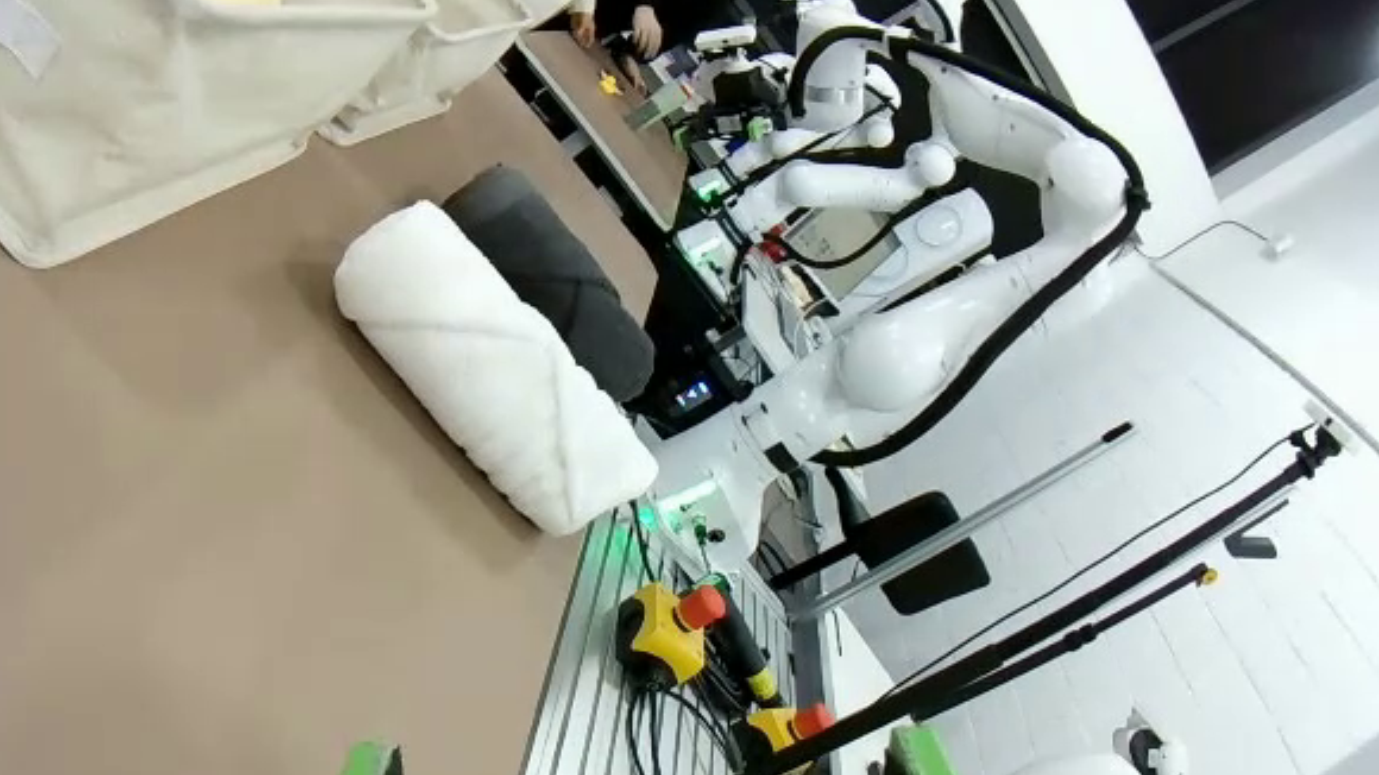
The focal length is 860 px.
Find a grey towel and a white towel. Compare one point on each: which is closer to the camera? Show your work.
Grey towel: pixel (552, 274), depth ≈ 61.6 cm
White towel: pixel (488, 362), depth ≈ 45.9 cm
Comparison: 45.9 < 61.6
Closer to the camera: white towel
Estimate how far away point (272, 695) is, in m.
0.303
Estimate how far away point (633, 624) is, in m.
0.851
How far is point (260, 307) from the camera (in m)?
0.407
